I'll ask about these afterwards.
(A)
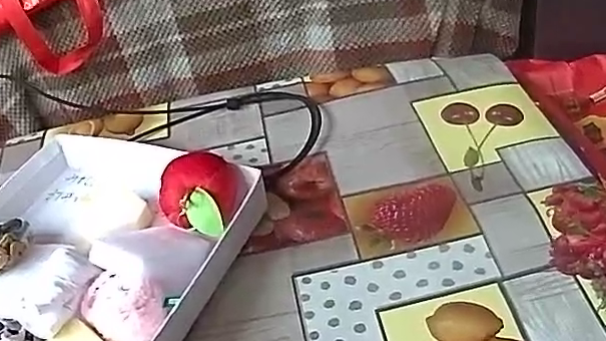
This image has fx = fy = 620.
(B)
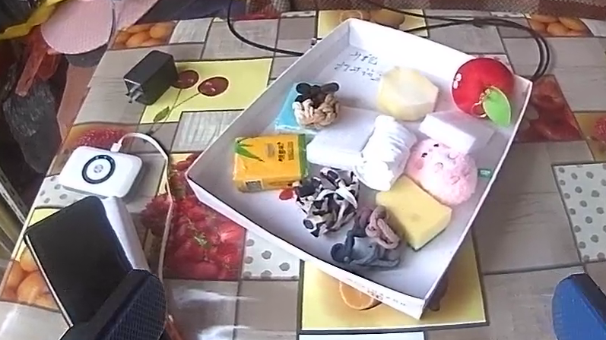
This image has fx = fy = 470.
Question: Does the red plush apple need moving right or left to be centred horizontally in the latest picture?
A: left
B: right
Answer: A: left

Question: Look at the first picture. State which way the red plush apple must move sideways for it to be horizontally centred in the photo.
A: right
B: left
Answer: A: right

